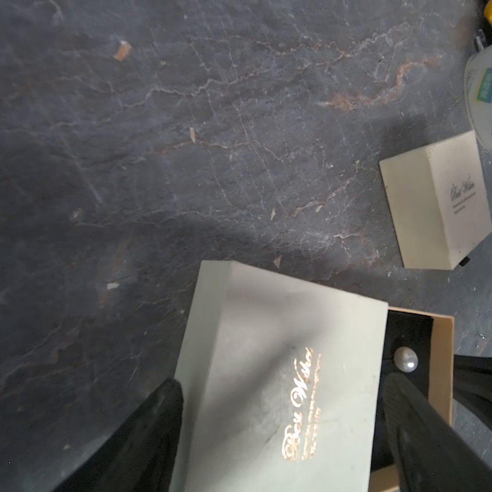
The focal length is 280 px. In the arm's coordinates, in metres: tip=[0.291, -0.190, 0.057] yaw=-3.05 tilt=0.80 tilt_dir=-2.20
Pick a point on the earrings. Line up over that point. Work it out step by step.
Earrings: pixel (406, 359)
Where the gripper would land: (268, 385)
Error right in the image ≈ 0.102 m
Error up in the image ≈ -0.010 m, after correcting for the viewing angle (in raw pixels, the point is above the landing spot)
Image right, in the arm's axes = (cos(yaw), sin(yaw)) = (cos(-3.05), sin(-3.05)) = (-0.996, -0.091)
Image up, in the arm's axes = (-sin(yaw), cos(yaw)) = (0.091, -0.996)
Move = error right × image right + error up × image up = 0.102 × (-0.996, -0.091) + (-0.010) × (0.091, -0.996) = (-0.103, 0.001) m
Goal = tip + move = (0.291, -0.190) + (-0.103, 0.001) = (0.188, -0.189) m
Length of the move = √((-0.103)² + 0.001²) = 0.103 m
Lined up to begin with (within 0.02 m)? 0.103 ≥ 0.02, so no
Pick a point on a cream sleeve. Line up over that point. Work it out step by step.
Cream sleeve: pixel (269, 341)
Where the gripper would land: (268, 385)
Error right in the image ≈ 0.000 m
Error up in the image ≈ 0.016 m
Image right, in the arm's axes = (cos(yaw), sin(yaw)) = (cos(-3.05), sin(-3.05)) = (-0.996, -0.091)
Image up, in the arm's axes = (-sin(yaw), cos(yaw)) = (0.091, -0.996)
Move = error right × image right + error up × image up = 0.000 × (-0.996, -0.091) + 0.016 × (0.091, -0.996) = (0.001, -0.016) m
Goal = tip + move = (0.291, -0.190) + (0.001, -0.016) = (0.292, -0.206) m
Length of the move = √(0.001² + (-0.016)²) = 0.016 m
Lined up to begin with (within 0.02 m)? 0.016 < 0.02, so yes
